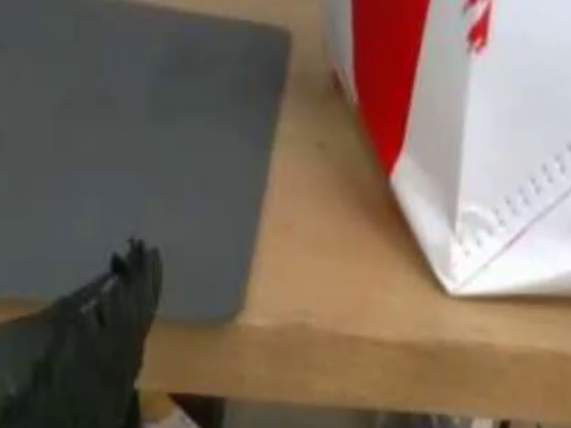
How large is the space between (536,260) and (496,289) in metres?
0.015

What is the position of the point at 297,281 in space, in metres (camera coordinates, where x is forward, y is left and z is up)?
(0.218, -0.005, -0.017)

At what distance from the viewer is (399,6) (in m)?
0.235

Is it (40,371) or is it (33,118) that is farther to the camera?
(33,118)

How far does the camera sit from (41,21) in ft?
1.481

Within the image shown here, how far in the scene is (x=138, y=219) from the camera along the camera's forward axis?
0.244 metres

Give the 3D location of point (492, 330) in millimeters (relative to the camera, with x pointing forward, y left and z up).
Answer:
(205, -66, -28)

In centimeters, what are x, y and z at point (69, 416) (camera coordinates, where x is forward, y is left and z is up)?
(9.9, 3.0, -2.2)

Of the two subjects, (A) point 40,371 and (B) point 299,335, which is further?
(B) point 299,335

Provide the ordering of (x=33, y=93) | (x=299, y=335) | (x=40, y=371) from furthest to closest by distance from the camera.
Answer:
(x=33, y=93) > (x=299, y=335) > (x=40, y=371)

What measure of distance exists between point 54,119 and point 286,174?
105 millimetres

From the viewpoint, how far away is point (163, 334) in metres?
0.196

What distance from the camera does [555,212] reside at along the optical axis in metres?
0.212

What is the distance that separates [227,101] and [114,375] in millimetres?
265

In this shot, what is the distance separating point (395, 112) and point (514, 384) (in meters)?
0.085

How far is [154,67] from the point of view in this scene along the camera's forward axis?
0.404m

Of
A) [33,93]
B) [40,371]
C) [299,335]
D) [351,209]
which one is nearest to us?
[40,371]

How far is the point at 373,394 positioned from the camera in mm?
200

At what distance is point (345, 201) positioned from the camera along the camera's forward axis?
276 millimetres

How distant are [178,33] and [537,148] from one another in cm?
31.6

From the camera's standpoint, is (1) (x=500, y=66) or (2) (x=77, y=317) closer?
(2) (x=77, y=317)

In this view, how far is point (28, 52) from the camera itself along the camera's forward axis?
39.5cm

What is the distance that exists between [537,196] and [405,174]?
0.047 m
